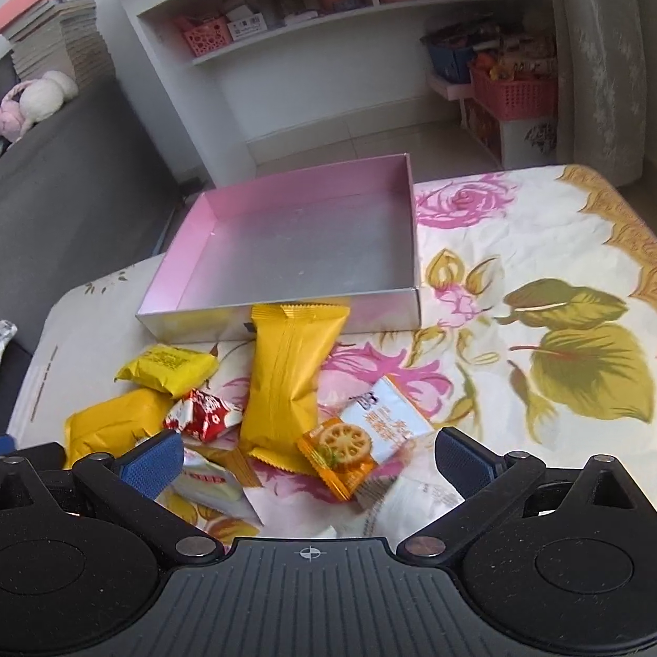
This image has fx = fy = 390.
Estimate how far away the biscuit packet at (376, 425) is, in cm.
23.7
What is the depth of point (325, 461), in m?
0.23
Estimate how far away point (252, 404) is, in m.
0.26
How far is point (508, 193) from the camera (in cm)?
36.0
